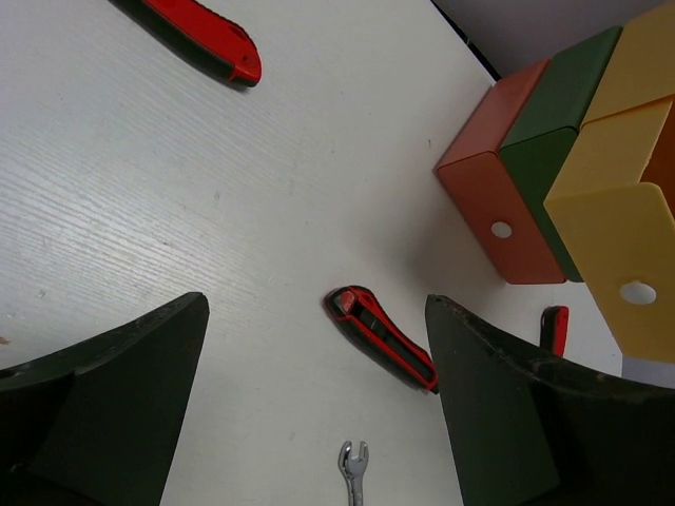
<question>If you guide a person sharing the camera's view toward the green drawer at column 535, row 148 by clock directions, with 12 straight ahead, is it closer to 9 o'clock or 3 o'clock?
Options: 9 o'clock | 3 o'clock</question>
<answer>3 o'clock</answer>
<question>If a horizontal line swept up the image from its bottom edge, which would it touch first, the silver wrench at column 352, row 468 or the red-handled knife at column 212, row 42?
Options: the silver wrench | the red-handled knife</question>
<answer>the silver wrench</answer>
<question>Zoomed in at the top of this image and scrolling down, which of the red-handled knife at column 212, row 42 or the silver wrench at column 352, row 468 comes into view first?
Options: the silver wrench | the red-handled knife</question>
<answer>the red-handled knife</answer>
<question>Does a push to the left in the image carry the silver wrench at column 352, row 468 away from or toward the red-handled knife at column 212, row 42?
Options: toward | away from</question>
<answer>toward</answer>
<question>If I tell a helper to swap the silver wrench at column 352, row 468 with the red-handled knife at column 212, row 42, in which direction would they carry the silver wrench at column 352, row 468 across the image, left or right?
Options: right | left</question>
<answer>left</answer>
